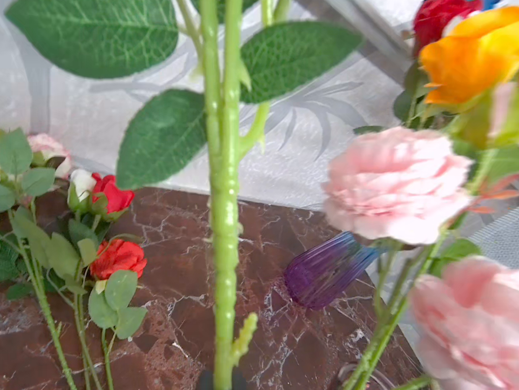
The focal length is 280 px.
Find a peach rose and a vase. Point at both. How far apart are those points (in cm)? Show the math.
Peach rose: pixel (517, 349), depth ≈ 11.2 cm
Vase: pixel (319, 274), depth ≈ 52.3 cm
Gap in the image plane ≈ 7.1 cm
Depth gap = 52.3 − 11.2 = 41.1 cm
Straight-line distance = √(gap in the image plane² + depth gap²) = √(7.1² + 41.1²) = 41.7 cm
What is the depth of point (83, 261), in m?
0.35
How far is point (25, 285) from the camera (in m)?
0.33
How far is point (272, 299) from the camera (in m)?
0.54
